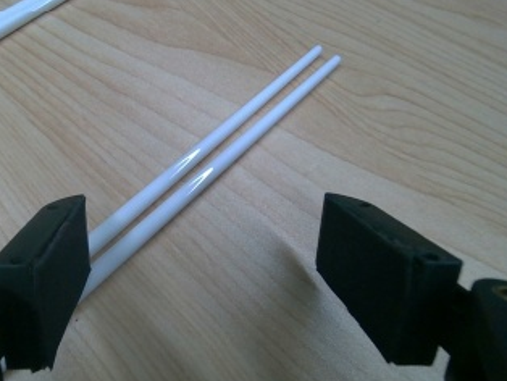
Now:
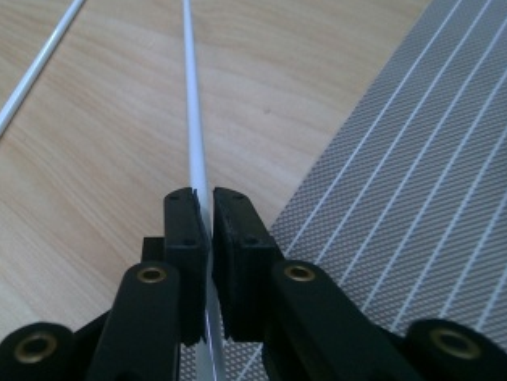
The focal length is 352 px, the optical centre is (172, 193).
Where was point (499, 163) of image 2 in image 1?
out of view
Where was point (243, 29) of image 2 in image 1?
[461, 171]
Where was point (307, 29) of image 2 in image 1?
out of view
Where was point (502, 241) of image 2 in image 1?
out of view
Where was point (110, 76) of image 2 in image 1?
[240, 217]
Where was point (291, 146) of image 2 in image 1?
out of view
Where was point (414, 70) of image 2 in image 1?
out of view
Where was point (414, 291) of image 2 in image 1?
out of view
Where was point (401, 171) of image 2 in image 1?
out of view
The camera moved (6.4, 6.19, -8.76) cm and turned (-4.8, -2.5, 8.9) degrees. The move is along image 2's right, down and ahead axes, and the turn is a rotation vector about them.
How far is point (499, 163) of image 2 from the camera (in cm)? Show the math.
Match in image 1: out of view, so can't triangulate
Depth by eye ≈ 16.3 cm
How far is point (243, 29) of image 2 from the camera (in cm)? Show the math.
Match in image 1: (461, 171)
Lens distortion: small
Without the rotation = (461, 171) rotated by (4.8, 2.5, -8.9) degrees = (482, 92)
Parallax in x = 482 - 243 = 239 px
Pixels from centre = 482 - 172 = 310 px
Depth = (focal length · move right - pixels from centre · move ahead) / parallax = (352 · 6.4 - 310 · (-8.76)) / 239 = (2252.8 - (-2715.6)) / 239 = 4968.4 / 239 = 20.8 cm
